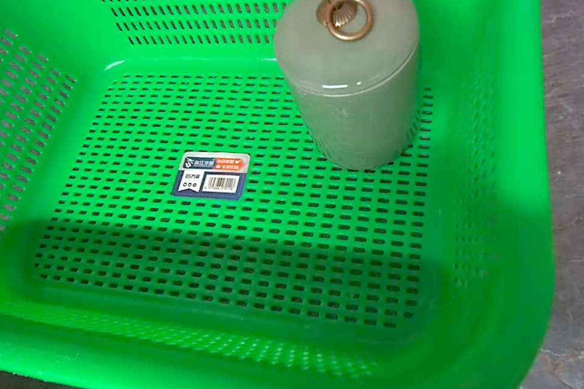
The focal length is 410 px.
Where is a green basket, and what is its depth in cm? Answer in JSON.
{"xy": [337, 308], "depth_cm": 25.4}
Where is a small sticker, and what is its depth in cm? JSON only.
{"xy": [211, 176], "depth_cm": 30.0}
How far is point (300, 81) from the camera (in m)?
0.212
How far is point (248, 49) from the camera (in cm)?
32.9
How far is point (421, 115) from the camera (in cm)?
29.3
